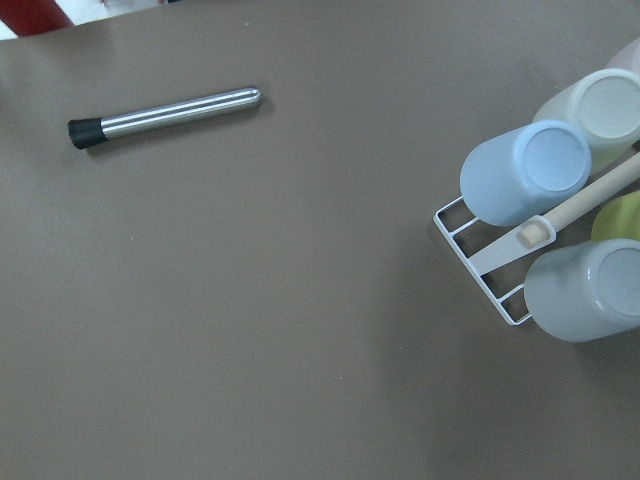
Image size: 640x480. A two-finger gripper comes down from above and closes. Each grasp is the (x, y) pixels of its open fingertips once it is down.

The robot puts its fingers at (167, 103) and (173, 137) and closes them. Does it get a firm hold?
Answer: Yes

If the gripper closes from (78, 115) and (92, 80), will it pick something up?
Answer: No

